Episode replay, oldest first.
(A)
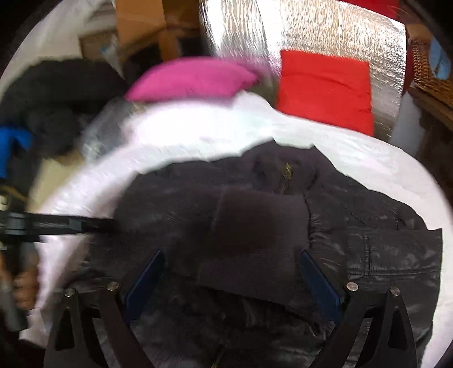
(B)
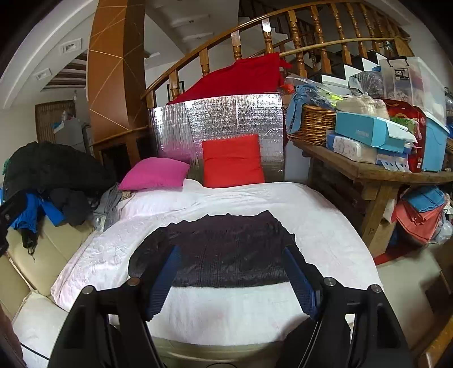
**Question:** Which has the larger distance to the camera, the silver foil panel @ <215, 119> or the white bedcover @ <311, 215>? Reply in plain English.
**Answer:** The silver foil panel.

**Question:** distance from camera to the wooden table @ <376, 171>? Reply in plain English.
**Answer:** The camera is 479 mm from the wooden table @ <376, 171>.

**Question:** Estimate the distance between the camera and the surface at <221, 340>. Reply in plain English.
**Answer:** I'd say 325 mm.

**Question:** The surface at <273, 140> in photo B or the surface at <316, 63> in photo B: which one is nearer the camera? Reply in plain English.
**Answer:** Pretty sure it's the surface at <273, 140> in photo B.

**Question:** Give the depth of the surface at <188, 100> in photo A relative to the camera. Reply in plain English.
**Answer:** I'd say 467 mm.

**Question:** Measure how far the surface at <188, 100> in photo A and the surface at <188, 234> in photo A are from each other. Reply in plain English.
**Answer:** Best guess: 447 mm.

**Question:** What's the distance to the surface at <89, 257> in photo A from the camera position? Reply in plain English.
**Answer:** Close to 170 mm.

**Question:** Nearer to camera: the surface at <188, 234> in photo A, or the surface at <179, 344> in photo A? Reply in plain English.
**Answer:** The surface at <179, 344> in photo A is nearer.

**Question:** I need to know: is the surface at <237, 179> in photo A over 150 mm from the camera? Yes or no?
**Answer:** yes

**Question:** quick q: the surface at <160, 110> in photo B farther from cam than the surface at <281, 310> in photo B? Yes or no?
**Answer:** yes

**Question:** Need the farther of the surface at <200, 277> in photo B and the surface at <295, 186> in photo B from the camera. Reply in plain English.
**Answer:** The surface at <295, 186> in photo B is the farther one.

